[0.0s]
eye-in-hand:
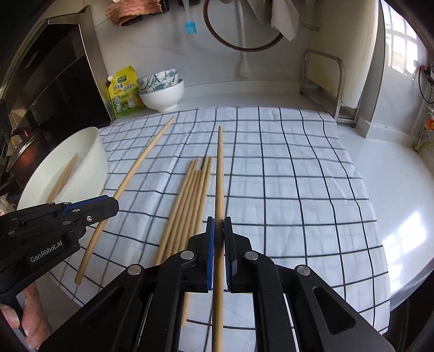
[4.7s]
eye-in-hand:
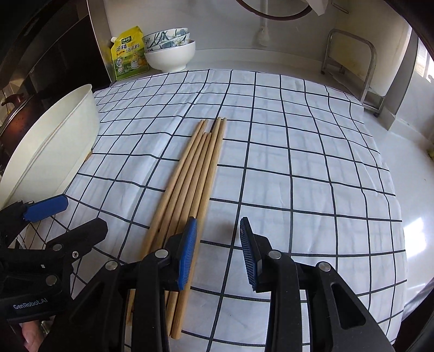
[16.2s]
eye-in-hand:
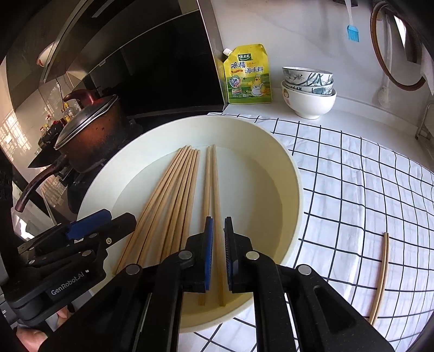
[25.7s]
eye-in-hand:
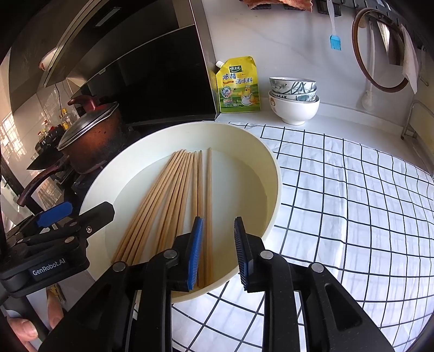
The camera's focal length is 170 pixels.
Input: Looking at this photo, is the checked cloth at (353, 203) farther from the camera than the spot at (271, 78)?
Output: Nope
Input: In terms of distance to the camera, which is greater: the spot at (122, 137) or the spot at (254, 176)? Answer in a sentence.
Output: Of the spot at (122, 137) and the spot at (254, 176), the one farther from the camera is the spot at (122, 137).
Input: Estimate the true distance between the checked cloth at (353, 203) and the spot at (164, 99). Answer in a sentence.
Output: The segment joining the checked cloth at (353, 203) and the spot at (164, 99) has a length of 56.8 centimetres.
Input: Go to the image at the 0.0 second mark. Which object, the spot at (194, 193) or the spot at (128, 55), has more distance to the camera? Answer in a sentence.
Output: Of the two, the spot at (194, 193) and the spot at (128, 55), the farther is the spot at (128, 55).
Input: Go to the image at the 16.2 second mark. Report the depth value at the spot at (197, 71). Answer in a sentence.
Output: The photo places the spot at (197, 71) at a depth of 36.0 centimetres.
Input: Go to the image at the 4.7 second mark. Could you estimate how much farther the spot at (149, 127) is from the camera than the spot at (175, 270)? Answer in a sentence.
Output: From the camera, the spot at (149, 127) is more distant than the spot at (175, 270) by 14.0 centimetres.
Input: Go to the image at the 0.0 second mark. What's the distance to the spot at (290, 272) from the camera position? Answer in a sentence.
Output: The camera sees the spot at (290, 272) at a depth of 6.8 centimetres.
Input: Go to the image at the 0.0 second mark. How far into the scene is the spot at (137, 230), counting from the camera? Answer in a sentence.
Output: The depth of the spot at (137, 230) is 19.4 centimetres.
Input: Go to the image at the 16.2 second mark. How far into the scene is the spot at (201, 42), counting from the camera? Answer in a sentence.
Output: The camera's distance to the spot at (201, 42) comes out to 28.9 centimetres.
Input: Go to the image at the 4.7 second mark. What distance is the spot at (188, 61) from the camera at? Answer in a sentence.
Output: Seen from the camera, the spot at (188, 61) lies at a depth of 33.1 centimetres.
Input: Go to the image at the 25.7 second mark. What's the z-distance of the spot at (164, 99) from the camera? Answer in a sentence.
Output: Looking through the camera, the spot at (164, 99) is about 47.6 centimetres away.
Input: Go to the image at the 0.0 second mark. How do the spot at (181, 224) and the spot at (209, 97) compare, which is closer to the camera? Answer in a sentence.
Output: Comparing the spot at (181, 224) and the spot at (209, 97), the smaller distance from the camera belongs to the spot at (181, 224).
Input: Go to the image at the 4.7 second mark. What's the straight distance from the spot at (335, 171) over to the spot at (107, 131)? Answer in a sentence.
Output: As the crow flies, the spot at (335, 171) to the spot at (107, 131) is 33.3 centimetres.
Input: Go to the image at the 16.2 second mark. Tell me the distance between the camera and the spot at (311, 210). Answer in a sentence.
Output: The spot at (311, 210) is at a depth of 19.9 centimetres.
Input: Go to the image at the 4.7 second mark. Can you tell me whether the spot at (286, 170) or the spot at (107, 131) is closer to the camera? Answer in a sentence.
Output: Of the spot at (286, 170) and the spot at (107, 131), the lower depth value goes to the spot at (286, 170).
